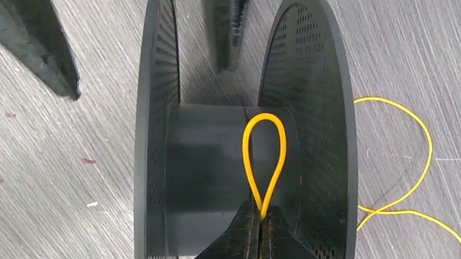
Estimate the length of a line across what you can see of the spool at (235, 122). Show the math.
Physical span ~ 7.4 cm
Endpoints: (136, 122), (353, 122)
Span in the image = 353 - 136 = 217 px
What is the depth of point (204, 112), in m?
0.181
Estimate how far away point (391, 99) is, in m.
0.316
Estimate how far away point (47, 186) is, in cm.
28.4
